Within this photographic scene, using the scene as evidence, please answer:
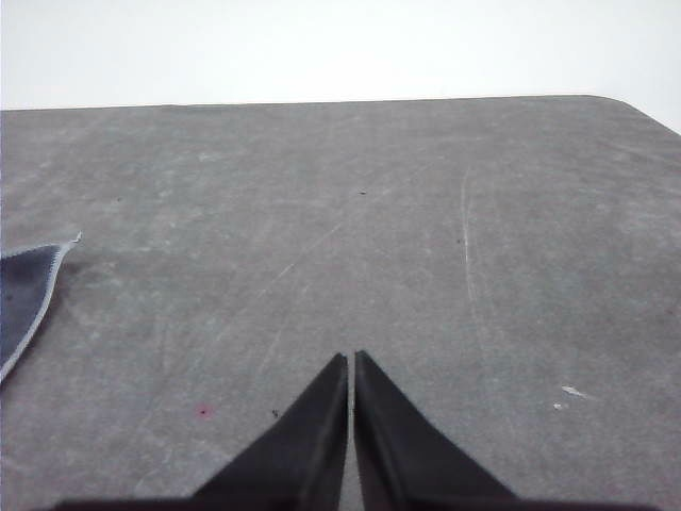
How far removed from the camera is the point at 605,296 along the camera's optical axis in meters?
0.325

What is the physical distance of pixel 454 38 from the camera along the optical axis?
0.663m

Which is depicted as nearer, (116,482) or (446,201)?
(116,482)

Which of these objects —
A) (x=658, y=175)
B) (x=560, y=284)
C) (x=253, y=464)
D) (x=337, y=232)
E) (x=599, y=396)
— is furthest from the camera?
(x=658, y=175)

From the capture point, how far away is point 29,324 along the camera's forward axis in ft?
1.002

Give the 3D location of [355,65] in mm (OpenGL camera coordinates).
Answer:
(9, 265, -678)

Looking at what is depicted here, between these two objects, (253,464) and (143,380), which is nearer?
(253,464)

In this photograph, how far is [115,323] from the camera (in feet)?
1.014

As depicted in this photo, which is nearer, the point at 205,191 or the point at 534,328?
the point at 534,328

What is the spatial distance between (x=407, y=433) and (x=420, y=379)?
19.0 cm

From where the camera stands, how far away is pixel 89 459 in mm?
229

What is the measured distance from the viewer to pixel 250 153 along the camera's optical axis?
21.30 inches

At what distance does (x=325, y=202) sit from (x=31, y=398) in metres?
0.267

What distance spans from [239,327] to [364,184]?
0.219m

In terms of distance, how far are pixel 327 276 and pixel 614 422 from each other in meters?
0.195

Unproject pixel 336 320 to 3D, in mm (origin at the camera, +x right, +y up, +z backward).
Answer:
(-8, -43, -308)

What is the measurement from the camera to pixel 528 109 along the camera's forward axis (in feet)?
2.166

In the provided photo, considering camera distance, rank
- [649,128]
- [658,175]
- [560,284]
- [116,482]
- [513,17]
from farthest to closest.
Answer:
[513,17]
[649,128]
[658,175]
[560,284]
[116,482]

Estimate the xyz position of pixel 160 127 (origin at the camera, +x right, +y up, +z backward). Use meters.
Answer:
(-0.242, 0.162, -0.617)

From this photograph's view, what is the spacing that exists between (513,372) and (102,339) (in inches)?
9.67

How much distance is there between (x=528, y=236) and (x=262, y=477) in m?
0.356

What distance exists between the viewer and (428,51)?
0.671m

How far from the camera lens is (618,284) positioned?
0.335 metres
